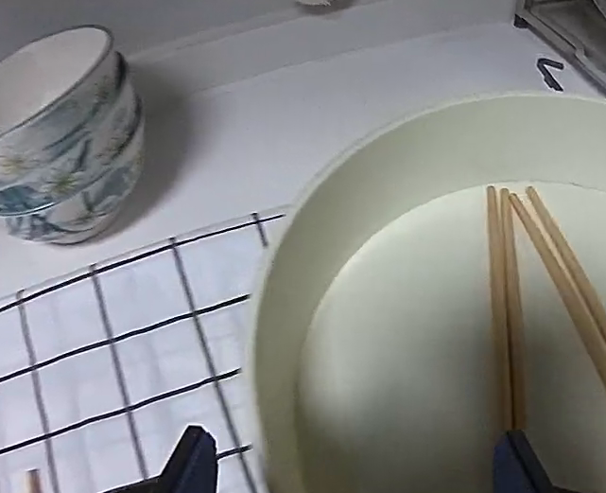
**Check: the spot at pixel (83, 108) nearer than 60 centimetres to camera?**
Yes

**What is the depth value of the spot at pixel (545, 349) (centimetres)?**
24 centimetres

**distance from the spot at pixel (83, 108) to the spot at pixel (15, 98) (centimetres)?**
9 centimetres

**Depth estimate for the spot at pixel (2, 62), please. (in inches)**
12 inches

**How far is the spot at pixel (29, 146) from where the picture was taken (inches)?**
10 inches

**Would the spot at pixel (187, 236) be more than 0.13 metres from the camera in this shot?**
Yes

